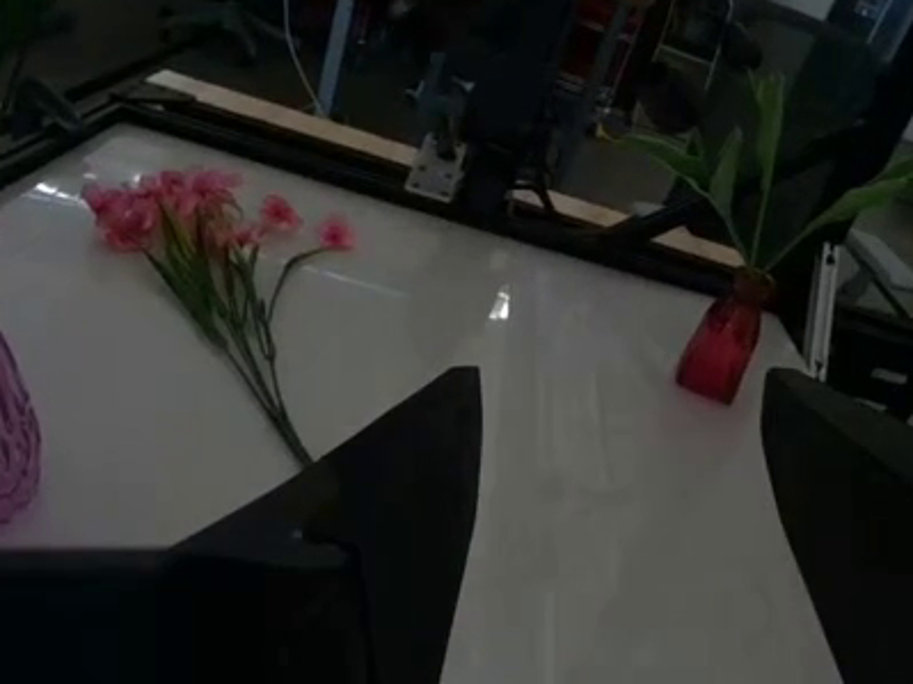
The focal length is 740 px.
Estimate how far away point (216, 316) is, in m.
0.506
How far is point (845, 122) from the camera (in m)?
0.756
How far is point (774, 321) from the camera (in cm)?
81.9
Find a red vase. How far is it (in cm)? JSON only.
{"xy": [719, 346], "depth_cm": 62.0}
